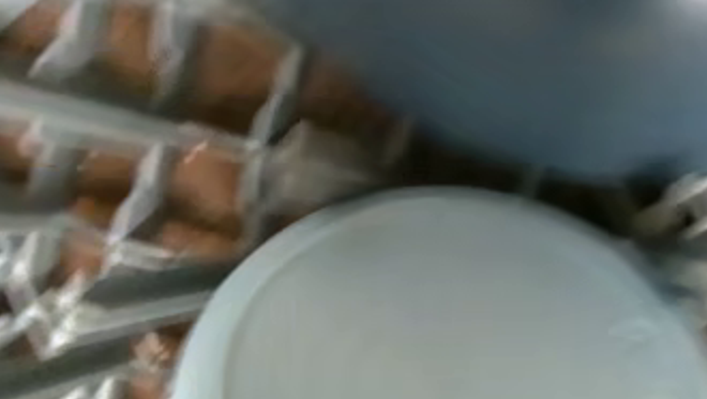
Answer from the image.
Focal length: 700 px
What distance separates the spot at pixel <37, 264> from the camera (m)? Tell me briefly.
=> 0.232 m.
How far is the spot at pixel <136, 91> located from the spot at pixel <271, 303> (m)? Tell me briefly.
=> About 0.109 m, straight-line.
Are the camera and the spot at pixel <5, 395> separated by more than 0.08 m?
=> yes
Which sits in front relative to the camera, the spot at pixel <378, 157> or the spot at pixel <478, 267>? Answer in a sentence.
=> The spot at pixel <478, 267> is closer to the camera.
